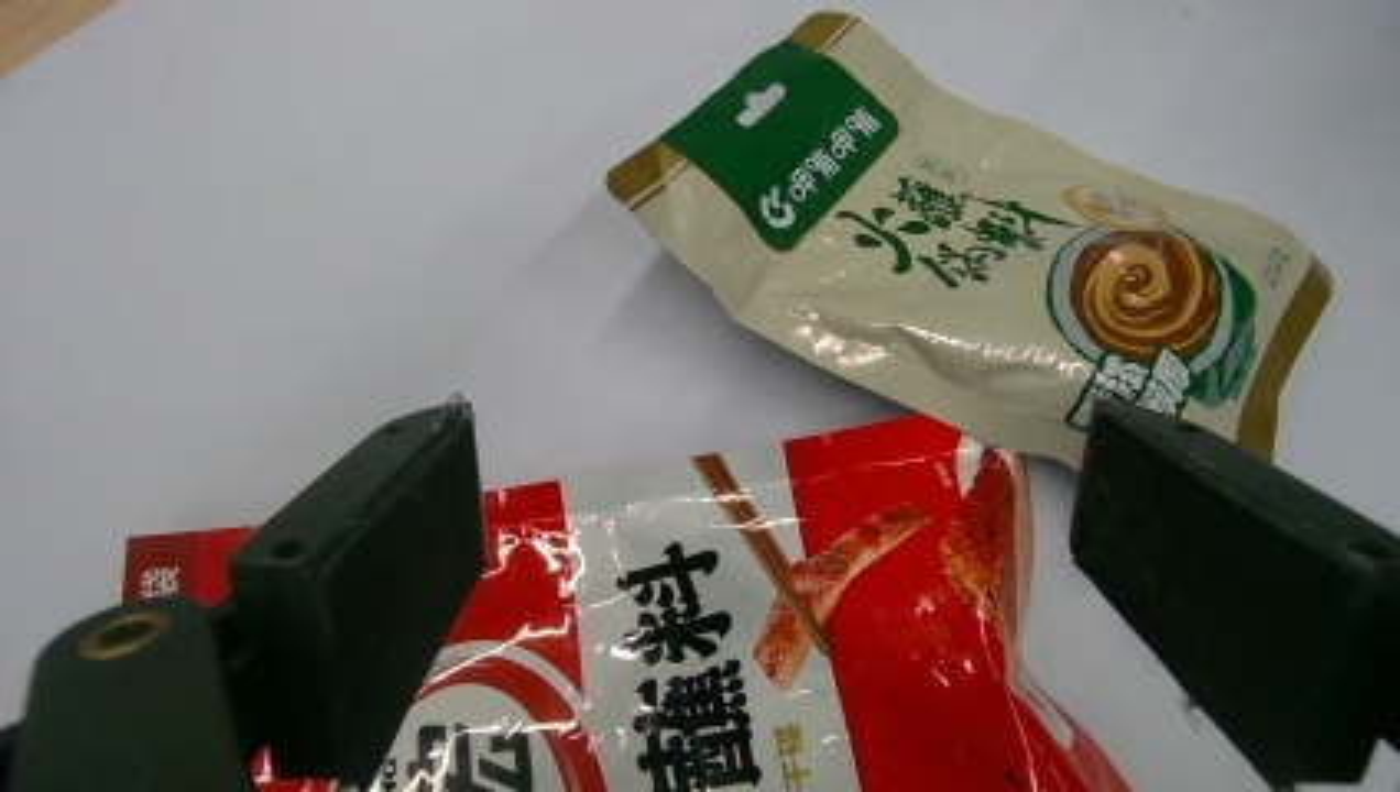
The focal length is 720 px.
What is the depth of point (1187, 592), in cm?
7.6
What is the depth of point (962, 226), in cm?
21.0
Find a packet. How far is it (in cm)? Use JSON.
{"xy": [1012, 285], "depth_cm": 18.6}
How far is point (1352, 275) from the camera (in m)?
0.207
